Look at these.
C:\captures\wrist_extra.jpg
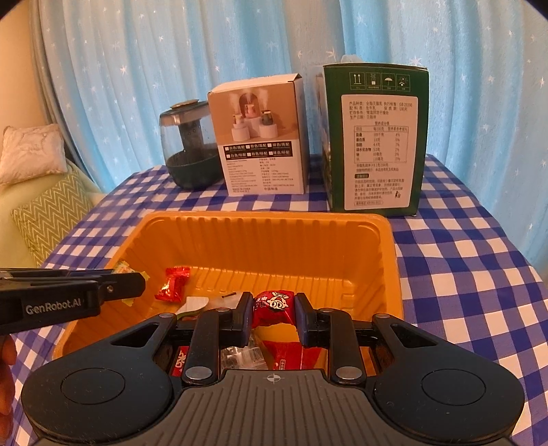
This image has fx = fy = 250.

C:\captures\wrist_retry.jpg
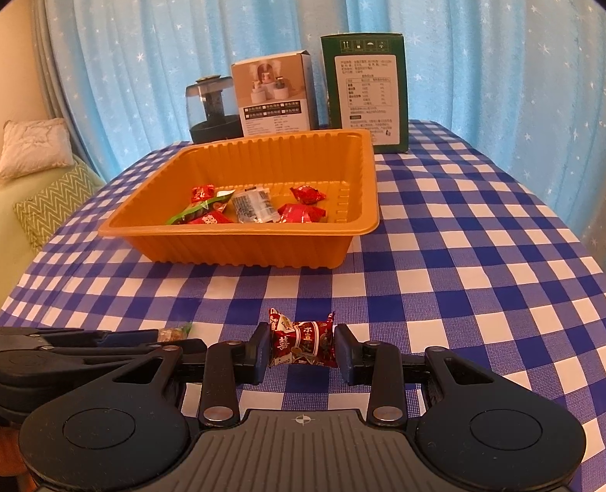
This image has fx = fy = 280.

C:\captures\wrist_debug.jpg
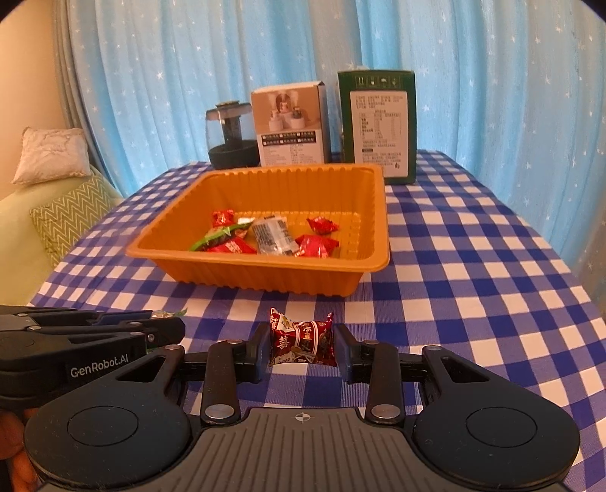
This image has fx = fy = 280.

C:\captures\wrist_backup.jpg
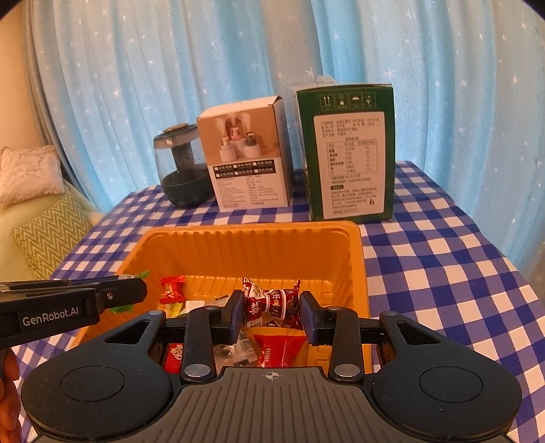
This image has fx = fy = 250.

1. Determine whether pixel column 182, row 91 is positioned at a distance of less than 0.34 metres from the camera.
no
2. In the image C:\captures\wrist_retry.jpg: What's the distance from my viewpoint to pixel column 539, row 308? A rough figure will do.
0.18 metres
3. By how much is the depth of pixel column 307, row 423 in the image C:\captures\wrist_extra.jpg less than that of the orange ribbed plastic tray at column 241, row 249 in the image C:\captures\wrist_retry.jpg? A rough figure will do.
0.20 metres
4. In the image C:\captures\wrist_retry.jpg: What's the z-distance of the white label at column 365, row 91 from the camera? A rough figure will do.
0.39 metres
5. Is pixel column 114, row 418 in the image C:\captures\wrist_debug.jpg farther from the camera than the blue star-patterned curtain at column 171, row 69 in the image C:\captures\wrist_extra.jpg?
no
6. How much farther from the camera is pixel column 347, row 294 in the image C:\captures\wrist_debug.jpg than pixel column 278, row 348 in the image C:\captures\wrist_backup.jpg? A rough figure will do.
0.07 metres
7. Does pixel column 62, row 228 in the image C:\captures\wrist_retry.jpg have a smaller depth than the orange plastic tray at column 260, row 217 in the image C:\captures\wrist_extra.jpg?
no
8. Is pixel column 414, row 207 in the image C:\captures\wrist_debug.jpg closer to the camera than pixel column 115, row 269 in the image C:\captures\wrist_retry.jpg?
no
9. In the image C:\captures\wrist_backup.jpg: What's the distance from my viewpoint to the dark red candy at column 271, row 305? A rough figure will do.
0.13 metres
